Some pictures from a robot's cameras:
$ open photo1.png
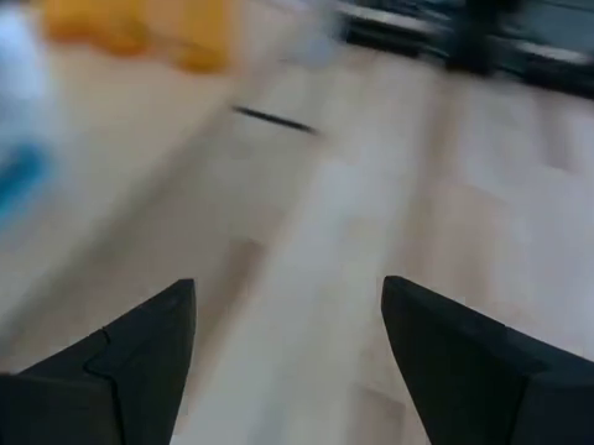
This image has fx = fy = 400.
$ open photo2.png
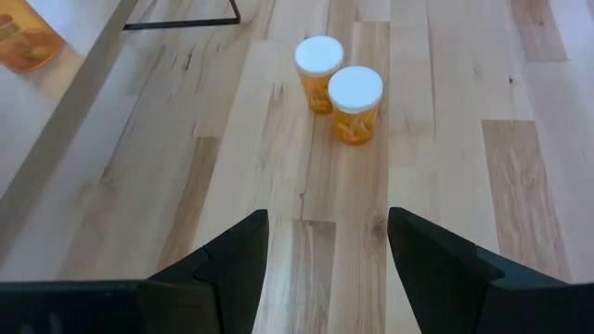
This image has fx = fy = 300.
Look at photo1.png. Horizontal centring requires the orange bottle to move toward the right.
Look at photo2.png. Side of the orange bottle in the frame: left.
